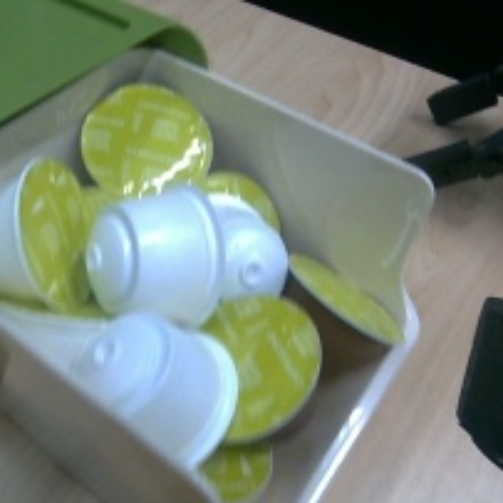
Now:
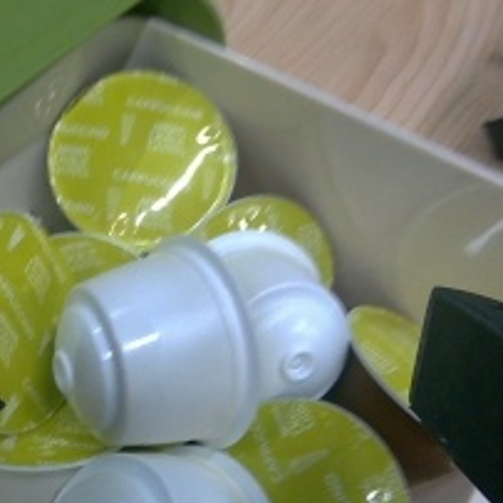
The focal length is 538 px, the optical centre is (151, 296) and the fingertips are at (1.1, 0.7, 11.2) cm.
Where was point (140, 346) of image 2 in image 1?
[150, 239]
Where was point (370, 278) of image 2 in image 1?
[307, 240]
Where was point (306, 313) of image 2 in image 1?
[259, 241]
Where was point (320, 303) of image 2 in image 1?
[270, 238]
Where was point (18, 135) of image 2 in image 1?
[62, 117]
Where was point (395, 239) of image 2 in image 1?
[325, 209]
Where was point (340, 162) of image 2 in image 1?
[287, 155]
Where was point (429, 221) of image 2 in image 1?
[352, 197]
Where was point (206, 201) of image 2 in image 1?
[192, 172]
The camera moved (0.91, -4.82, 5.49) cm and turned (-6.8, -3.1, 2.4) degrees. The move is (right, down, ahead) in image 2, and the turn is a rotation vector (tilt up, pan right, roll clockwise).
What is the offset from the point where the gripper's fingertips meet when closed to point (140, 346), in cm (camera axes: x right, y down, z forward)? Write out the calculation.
Same point in image 1: (150, 239)
Lens distortion: small
With the camera's turn undone = (150, 239) rotated by (6.8, 3.1, -2.4) degrees = (176, 173)
Disparity in y = 173 - 346 = -173 px
Pixels from centre = 173 - 296 = -123 px
Depth = (focal length * move down - pixels from centre * move ahead) / disparity = (538 * (-4.82) - (-123) * 5.49) / (-173) = (-2593.16 - (-675.27)) / (-173) = -1917.89 / (-173) = 11.1 cm
Right of the camera = (x - centre x) * depth / focal length = (140 - 151) * 11.1 / 538 = -0.2 cm
Down from the camera = (y - centre y) * depth / focal length = (346 - 296) * 11.1 / 538 = 1.0 cm
Offset = (right, down, depth) - fingertips = (-0.2, 1.0, 11.1) - (1.1, 0.7, 11.2) = (-1.3, 0.3, -0.1) cm
Between the fingers? yes
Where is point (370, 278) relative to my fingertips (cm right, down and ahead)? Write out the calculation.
Same point in image 1: (307, 240)
Lens distortion: small
With the camera's turn undone = (307, 240) rotated by (6.8, 3.1, -2.4) degrees = (339, 165)
Disparity in y = 165 - 278 = -113 px
Pixels from centre = 165 - 296 = -131 px
Depth = (focal length * move down - pixels from centre * move ahead) / disparity = (538 * (-4.82) - (-131) * 5.49) / (-113) = (-2593.16 - (-719.19)) / (-113) = -1873.97 / (-113) = 16.6 cm
Right of the camera = (x - centre x) * depth / focal length = (370 - 151) * 16.6 / 538 = 6.8 cm
Down from the camera = (y - centre y) * depth / focal length = (278 - 296) * 16.6 / 538 = -0.6 cm
Offset = (right, down, depth) - fingertips = (6.8, -0.6, 16.6) - (1.1, 0.7, 11.2) = (5.7, -1.3, 5.4) cm
Between the fingers? no
